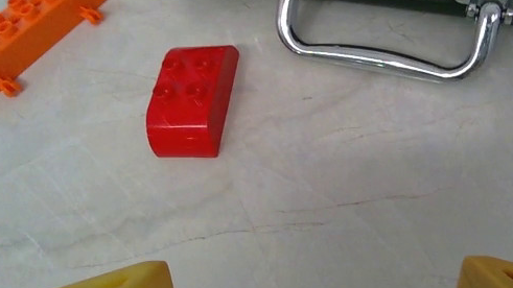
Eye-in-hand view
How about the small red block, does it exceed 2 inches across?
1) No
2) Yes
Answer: 1) No
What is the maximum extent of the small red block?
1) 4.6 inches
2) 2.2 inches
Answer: 2) 2.2 inches
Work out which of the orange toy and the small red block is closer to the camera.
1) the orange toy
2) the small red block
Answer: 2) the small red block
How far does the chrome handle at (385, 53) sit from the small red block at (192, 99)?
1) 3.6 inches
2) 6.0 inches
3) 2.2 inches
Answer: 1) 3.6 inches
